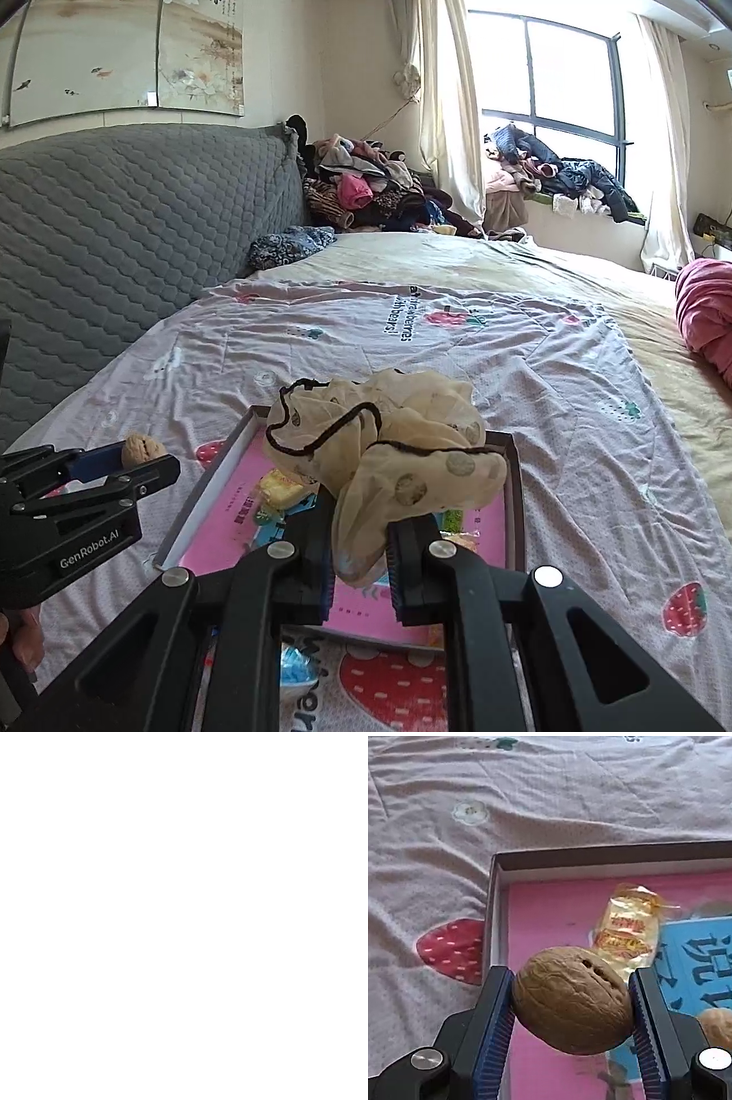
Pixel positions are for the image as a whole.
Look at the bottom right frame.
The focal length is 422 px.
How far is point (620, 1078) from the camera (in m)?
0.23
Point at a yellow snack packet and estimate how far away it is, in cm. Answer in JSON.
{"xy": [630, 928], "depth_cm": 27.6}
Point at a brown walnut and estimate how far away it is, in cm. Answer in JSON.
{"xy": [572, 1003], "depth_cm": 10.4}
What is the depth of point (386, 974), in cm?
27.0
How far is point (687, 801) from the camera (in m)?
0.42
